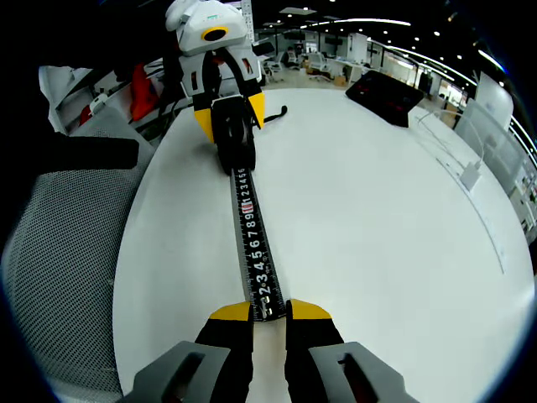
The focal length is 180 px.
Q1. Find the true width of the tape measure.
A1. 26mm.

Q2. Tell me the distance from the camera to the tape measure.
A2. 137mm.

